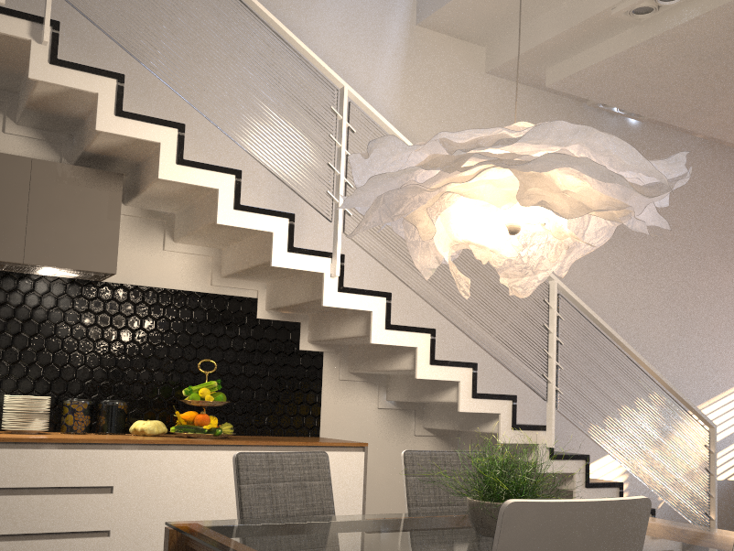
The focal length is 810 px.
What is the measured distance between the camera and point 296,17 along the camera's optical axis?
5.28 m

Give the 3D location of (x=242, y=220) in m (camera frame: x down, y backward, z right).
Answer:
(-0.27, -3.96, -0.60)

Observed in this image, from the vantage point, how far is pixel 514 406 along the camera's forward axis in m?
4.67

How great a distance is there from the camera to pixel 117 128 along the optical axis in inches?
146

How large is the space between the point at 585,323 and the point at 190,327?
2.37 metres

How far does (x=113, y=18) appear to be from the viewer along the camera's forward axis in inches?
146

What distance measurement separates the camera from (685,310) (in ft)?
22.5

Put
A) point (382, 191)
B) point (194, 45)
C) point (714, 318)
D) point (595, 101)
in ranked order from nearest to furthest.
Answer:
point (382, 191) < point (194, 45) < point (595, 101) < point (714, 318)

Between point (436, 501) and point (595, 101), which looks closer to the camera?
point (436, 501)

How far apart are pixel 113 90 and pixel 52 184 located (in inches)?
25.8

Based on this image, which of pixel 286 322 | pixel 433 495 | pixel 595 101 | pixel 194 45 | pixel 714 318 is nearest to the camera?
pixel 433 495

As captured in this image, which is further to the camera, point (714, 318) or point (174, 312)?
point (714, 318)

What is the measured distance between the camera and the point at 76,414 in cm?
411

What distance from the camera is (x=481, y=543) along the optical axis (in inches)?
90.4

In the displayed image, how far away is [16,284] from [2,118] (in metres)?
0.88

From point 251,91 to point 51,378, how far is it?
183 cm

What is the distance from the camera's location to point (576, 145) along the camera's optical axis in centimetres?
244

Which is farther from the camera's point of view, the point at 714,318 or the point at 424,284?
the point at 714,318

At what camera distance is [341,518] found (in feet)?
8.79

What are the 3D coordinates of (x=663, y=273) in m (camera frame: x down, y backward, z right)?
(-0.02, -6.77, 2.46)

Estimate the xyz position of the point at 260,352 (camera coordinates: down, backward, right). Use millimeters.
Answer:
(467, -4862, -643)

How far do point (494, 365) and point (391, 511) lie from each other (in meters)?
1.30

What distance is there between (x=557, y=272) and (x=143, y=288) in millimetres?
2650
